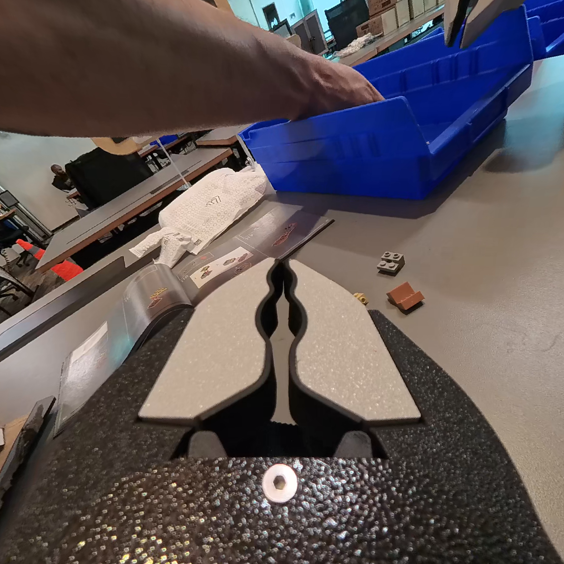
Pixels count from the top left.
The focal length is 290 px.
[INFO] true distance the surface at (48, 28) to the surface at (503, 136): 41.0 centimeters
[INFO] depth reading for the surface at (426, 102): 41.0 centimeters
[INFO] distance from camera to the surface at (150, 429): 6.1 centimeters
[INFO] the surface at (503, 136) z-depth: 32.1 centimeters
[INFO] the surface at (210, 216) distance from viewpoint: 46.9 centimeters
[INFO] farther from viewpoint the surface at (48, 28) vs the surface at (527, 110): the surface at (527, 110)
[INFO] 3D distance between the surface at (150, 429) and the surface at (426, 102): 50.8 centimeters
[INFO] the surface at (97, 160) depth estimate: 235.6 centimeters
